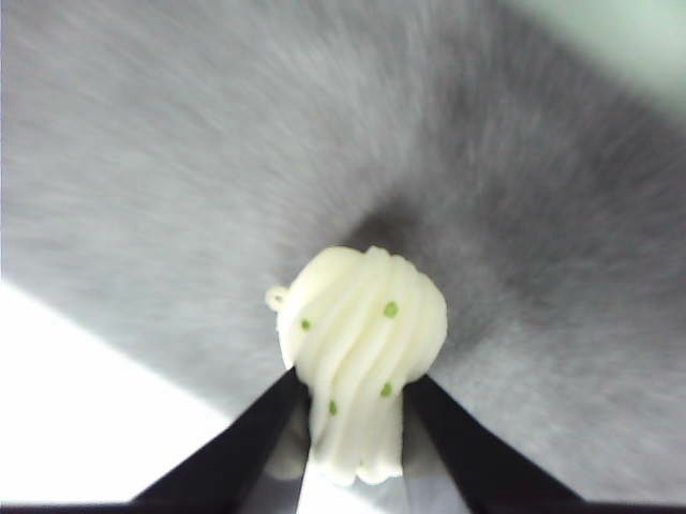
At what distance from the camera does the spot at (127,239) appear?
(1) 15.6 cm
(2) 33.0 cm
1
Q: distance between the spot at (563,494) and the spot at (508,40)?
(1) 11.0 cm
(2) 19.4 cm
1
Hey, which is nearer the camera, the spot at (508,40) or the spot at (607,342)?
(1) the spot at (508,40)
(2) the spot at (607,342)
1
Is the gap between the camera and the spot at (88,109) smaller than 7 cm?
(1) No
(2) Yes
1
